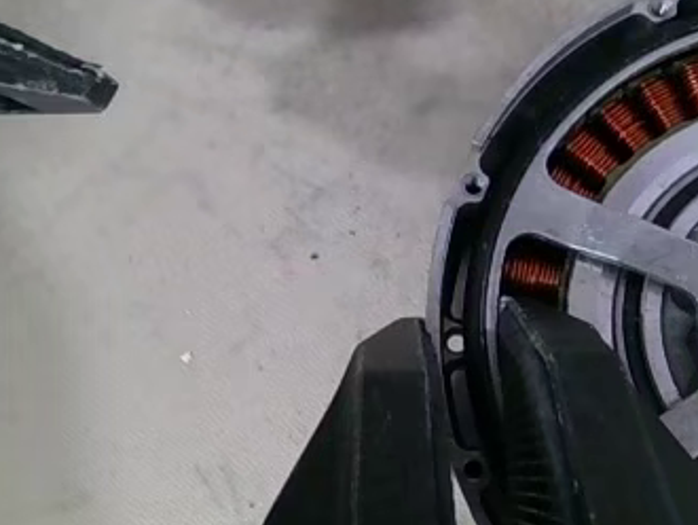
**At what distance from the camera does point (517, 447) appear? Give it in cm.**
7.9

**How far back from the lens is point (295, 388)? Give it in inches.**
6.3

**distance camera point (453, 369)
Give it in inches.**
4.0

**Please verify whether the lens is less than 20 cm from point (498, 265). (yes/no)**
yes

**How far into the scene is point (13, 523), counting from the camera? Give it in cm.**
17.8

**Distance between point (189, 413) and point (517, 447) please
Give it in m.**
0.100

